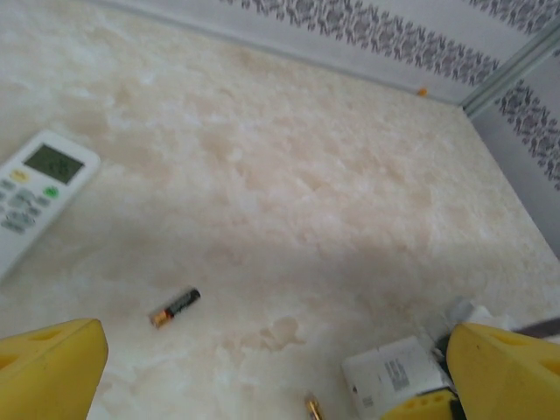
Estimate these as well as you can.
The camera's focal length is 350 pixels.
### Measuring in pixels up from the bottom edge of the photo, is the dark battery near [175, 306] at a greater height than the display remote?
No

### Would a rule saying the gripper must be to the right of the display remote, in the camera's view, be satisfied?
Yes

### If the camera pans steadily, which direction, right or left, makes the dark battery near [175, 306] drop out of view soonest?
Right

### If the display remote tows the dark battery near [175, 306] behind it, which way is the pair heading in the image, left or right?
Left

### In a y-up frame laid over the photo, is the y component of the offset vector from the dark battery near [175, 306] toward the display remote negative or positive?
Positive

